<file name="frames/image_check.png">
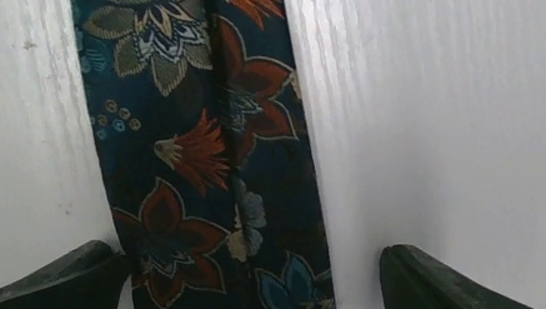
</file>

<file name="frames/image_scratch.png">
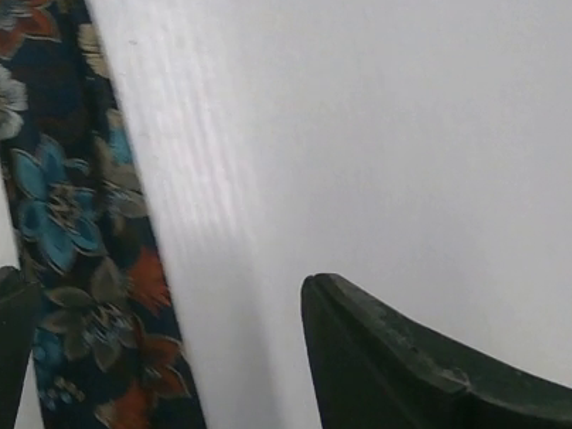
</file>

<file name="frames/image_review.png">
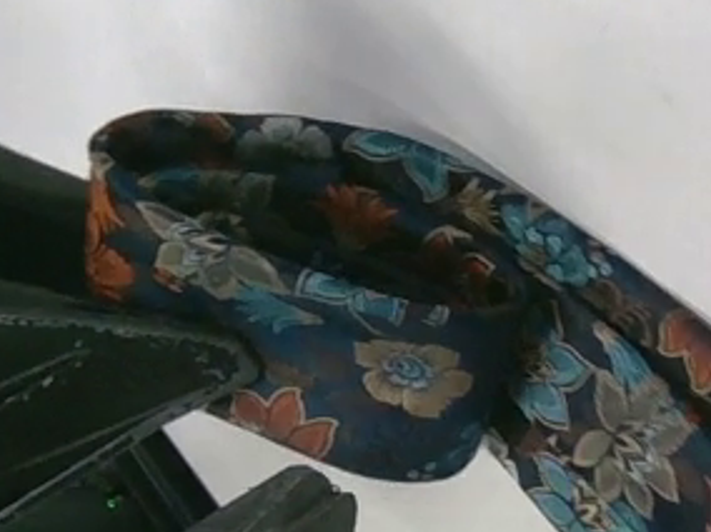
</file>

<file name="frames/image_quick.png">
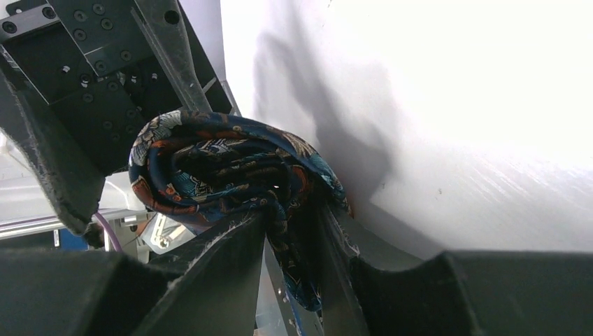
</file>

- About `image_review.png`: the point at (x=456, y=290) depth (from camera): 255 millimetres
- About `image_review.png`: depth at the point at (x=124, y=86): 462 millimetres
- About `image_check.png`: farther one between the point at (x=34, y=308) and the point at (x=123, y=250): The point at (x=123, y=250)
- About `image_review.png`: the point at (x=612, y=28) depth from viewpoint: 223 millimetres
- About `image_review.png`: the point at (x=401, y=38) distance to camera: 289 millimetres
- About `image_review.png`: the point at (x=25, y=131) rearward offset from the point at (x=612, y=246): 355 millimetres
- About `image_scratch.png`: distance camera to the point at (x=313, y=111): 221 millimetres
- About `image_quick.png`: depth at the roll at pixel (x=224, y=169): 125 millimetres
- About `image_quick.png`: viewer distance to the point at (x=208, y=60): 196 millimetres
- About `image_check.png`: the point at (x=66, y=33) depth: 142 millimetres
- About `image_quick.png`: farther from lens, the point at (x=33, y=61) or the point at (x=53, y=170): The point at (x=33, y=61)
